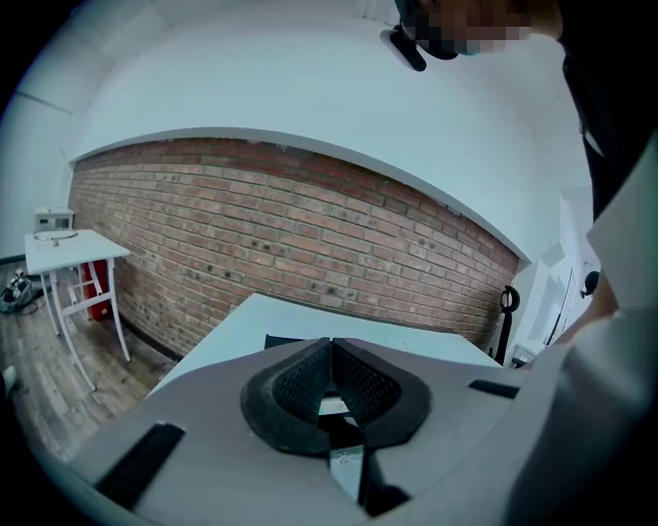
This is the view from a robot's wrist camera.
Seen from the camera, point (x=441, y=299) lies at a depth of 0.768 m.
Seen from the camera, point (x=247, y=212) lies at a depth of 0.622 m.
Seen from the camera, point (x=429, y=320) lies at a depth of 0.780 m.
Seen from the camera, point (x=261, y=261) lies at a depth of 0.660 m.
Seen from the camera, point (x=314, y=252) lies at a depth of 0.674 m.
